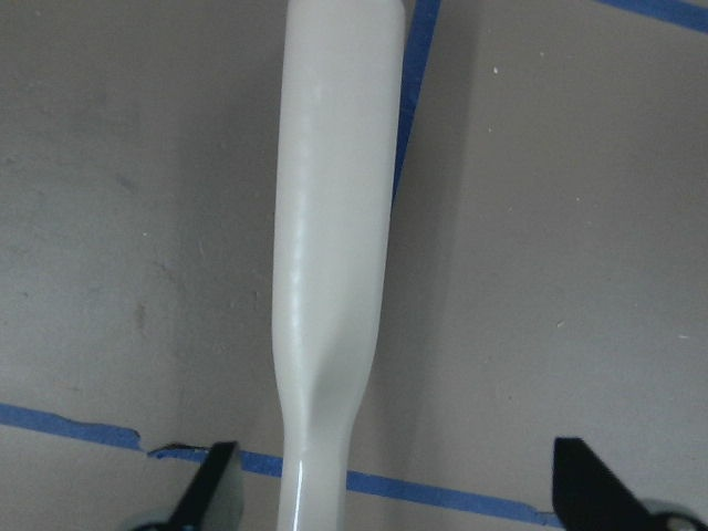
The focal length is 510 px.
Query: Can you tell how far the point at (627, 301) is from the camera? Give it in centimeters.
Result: 23.4
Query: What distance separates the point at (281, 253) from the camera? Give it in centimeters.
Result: 17.6
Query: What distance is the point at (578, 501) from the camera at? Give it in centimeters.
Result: 12.9
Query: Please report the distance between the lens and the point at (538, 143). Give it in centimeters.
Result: 22.0
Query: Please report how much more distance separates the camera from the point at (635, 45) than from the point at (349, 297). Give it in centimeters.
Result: 3.8
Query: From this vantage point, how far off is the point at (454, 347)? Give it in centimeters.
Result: 23.4
